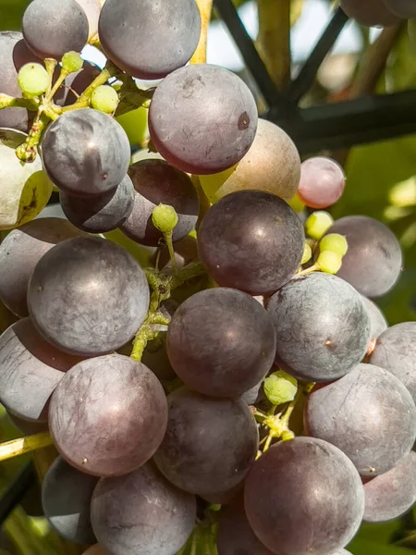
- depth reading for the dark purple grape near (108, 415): 14.6 centimeters
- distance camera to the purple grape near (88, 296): 14.7 centimeters
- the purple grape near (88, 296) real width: 1.8 centimeters
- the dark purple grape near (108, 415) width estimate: 1.7 centimeters
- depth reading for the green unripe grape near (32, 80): 14.6 centimeters
